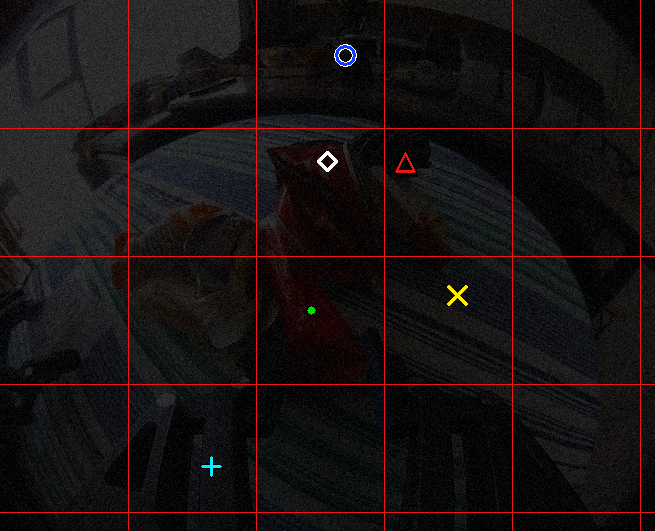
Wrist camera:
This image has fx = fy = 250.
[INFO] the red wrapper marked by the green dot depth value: 11 centimetres
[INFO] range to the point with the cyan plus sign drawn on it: 4 centimetres
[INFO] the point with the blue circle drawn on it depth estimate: 51 centimetres
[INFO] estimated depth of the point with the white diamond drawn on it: 11 centimetres
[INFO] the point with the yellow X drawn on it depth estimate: 16 centimetres
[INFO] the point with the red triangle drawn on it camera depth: 16 centimetres
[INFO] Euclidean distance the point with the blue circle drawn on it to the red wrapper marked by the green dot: 73 centimetres
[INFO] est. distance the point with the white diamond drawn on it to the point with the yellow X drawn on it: 12 centimetres
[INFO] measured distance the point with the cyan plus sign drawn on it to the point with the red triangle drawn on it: 19 centimetres
